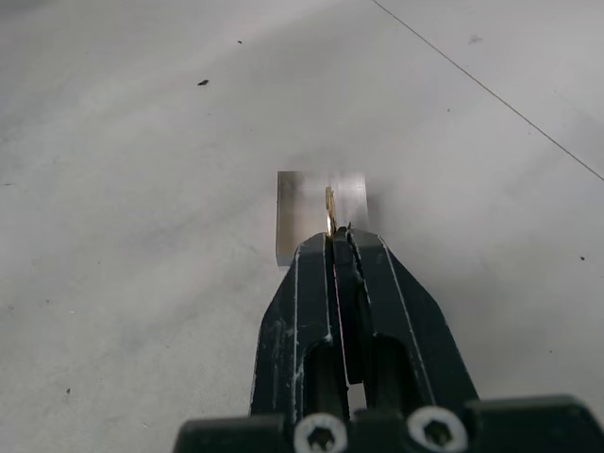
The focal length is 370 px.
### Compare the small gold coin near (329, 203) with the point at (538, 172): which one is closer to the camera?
the small gold coin near (329, 203)

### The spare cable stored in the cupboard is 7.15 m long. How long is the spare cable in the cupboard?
7.15 m

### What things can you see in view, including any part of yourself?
Black gripper fingers, a thin gold-coloured item, a silvery metal block, a pale surface

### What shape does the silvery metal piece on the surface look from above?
Roughly square

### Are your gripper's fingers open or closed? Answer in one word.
Closed

